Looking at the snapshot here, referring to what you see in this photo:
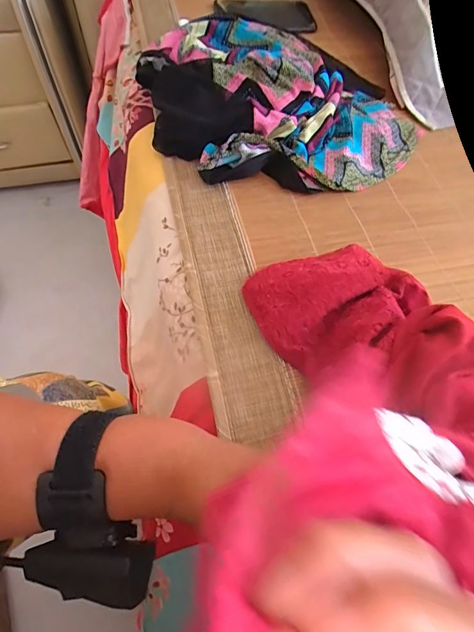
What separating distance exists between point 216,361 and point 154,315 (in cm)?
12.9

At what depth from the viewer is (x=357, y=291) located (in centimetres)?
29.1

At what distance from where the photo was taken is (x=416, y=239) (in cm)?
38.1

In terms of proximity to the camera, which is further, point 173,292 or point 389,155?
point 389,155

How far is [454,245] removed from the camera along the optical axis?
1.246 feet

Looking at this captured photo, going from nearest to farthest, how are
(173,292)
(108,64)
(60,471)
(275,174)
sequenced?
(60,471), (173,292), (275,174), (108,64)

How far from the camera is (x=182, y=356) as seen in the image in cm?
32.9

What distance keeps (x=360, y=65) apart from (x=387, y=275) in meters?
0.482

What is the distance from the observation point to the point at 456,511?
13.4cm

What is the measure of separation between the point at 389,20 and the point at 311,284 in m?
0.384

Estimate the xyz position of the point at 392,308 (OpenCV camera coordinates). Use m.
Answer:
(0.112, -0.005, 0.273)

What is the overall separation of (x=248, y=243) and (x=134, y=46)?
32.1 cm

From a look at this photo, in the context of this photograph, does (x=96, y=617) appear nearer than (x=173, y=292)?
No

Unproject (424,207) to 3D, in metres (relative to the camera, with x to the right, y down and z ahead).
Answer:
(0.202, -0.116, 0.407)

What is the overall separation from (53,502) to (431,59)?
0.567m

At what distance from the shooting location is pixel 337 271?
29.3cm

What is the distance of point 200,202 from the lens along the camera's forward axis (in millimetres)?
383

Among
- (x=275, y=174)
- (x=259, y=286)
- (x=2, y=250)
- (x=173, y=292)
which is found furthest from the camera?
(x=2, y=250)

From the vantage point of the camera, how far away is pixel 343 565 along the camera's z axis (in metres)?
0.102

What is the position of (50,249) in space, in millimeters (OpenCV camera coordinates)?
(-512, -184, 1045)

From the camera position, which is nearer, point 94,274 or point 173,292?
point 173,292

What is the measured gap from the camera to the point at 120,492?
199 mm

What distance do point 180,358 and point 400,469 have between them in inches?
8.77
